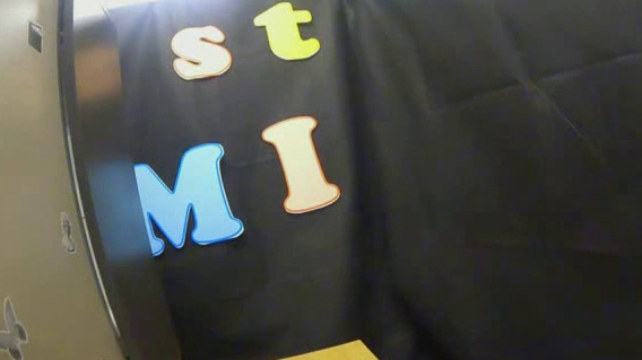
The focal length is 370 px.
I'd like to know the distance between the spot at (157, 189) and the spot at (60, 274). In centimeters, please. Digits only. 65.5
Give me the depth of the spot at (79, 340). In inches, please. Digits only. 10.6
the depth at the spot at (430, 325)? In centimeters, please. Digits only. 85.8
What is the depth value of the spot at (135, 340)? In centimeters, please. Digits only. 37.6
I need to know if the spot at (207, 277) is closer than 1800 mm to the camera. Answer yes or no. yes
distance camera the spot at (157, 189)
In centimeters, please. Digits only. 90.0
